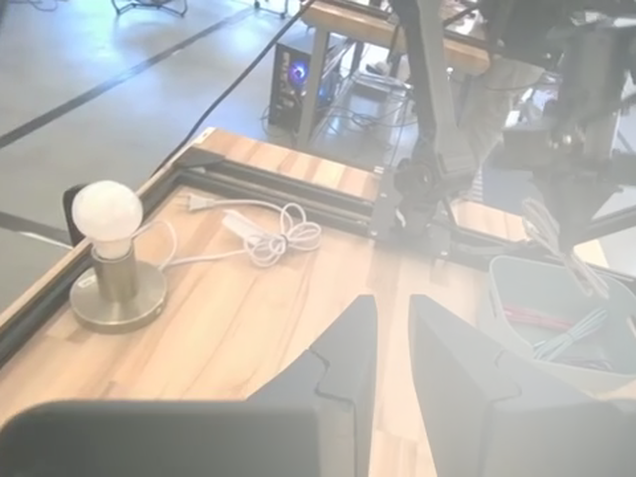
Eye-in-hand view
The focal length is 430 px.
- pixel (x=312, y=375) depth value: 6.5 cm
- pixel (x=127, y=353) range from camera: 45.7 cm
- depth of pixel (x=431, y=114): 55.2 cm
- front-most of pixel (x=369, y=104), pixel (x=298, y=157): pixel (x=298, y=157)
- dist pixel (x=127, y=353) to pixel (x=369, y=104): 271.8 cm
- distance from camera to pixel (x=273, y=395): 6.1 cm
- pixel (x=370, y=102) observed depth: 292.8 cm
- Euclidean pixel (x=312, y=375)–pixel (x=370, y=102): 303.8 cm
